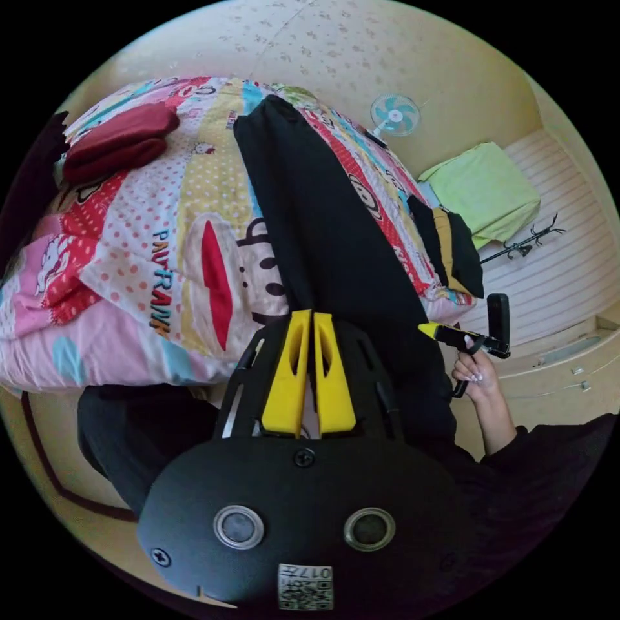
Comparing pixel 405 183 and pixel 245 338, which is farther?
pixel 405 183

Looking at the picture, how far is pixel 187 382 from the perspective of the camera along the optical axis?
0.180 meters

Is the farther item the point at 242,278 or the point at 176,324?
the point at 242,278

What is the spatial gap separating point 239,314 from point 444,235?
0.735 meters

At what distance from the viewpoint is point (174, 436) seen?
141 millimetres

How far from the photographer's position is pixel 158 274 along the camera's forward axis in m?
0.143

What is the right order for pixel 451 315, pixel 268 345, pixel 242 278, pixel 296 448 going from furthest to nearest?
pixel 451 315, pixel 242 278, pixel 268 345, pixel 296 448

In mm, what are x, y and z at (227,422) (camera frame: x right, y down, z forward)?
(-34, 41, 60)

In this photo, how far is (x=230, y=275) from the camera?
0.643ft

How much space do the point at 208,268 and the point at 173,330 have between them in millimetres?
80

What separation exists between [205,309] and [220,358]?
0.055 metres

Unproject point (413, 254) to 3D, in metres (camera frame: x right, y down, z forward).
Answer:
(0.310, -0.193, 0.493)

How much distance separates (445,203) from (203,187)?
2.180m

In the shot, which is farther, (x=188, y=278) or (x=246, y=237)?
(x=246, y=237)

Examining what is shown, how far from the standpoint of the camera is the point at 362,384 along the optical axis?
0.076 meters

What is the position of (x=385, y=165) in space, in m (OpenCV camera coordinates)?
(0.396, -0.817, 0.736)

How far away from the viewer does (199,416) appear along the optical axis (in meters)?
0.193

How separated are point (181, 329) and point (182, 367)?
0.044 m

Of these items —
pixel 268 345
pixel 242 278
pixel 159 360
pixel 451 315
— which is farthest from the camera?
pixel 451 315

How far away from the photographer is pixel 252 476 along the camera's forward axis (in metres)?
0.040

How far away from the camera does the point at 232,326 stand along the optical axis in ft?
0.611

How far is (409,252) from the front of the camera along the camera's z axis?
0.474 meters

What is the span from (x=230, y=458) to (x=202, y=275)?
189 millimetres
